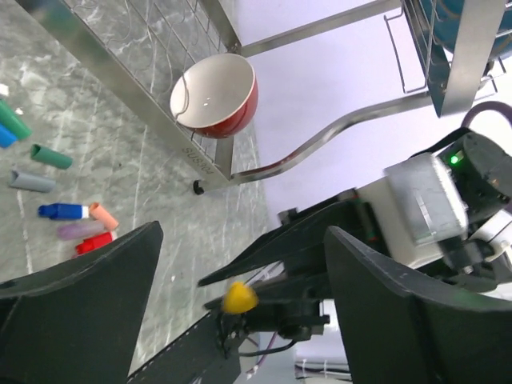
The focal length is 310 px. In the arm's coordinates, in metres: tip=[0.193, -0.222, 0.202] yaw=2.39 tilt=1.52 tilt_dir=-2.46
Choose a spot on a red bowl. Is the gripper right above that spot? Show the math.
Red bowl: pixel (216, 96)
Where the gripper would land: left of the image
Offset right in the image ≈ 0.128 m
Offset up in the image ≈ 0.269 m
Image right, in the arm's axes = (cos(yaw), sin(yaw)) = (cos(2.39), sin(2.39)) = (-0.731, 0.683)
Image up, in the arm's axes = (-sin(yaw), cos(yaw)) = (-0.683, -0.731)
Move = offset right × image right + offset up × image up = 0.128 × (-0.731, 0.683) + 0.269 × (-0.683, -0.731) = (-0.277, -0.109) m
New position = tip + move = (0.193, -0.222) + (-0.277, -0.109) = (-0.084, -0.331) m
Length of the move = √((-0.277)² + (-0.109)²) = 0.298 m
Lined up (within 0.02 m)? 0.298 ≥ 0.02, so no
